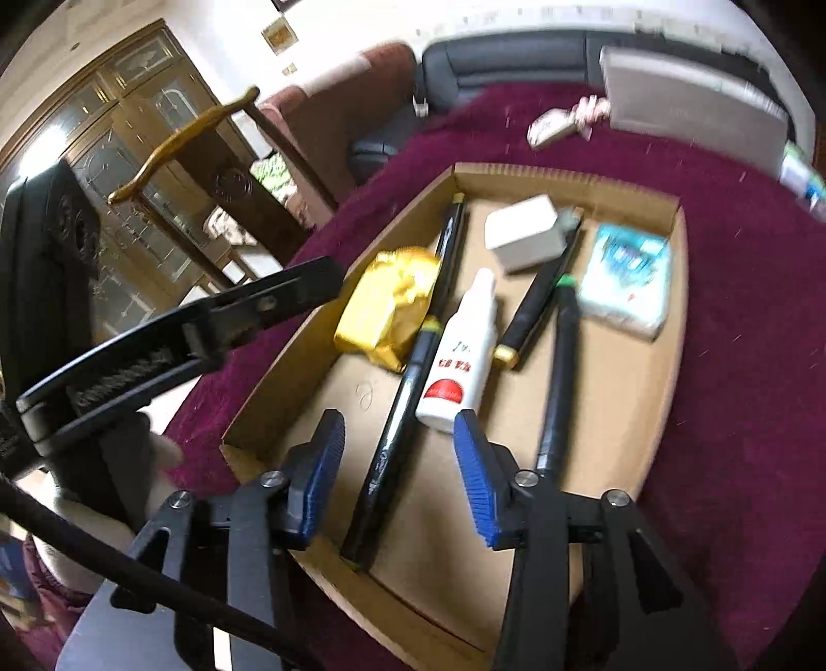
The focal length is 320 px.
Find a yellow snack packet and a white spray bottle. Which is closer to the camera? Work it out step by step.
Yellow snack packet: pixel (385, 307), depth ~ 18.1 cm
White spray bottle: pixel (462, 351), depth ~ 15.1 cm
Comparison: 15.1 < 18.1
Closer to the camera: white spray bottle
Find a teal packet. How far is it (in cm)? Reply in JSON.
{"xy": [628, 282], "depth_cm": 14.5}
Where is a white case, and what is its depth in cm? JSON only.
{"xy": [524, 233], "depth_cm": 18.2}
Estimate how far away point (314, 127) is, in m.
1.01
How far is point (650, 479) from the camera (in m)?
0.10
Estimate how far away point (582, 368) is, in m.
0.15
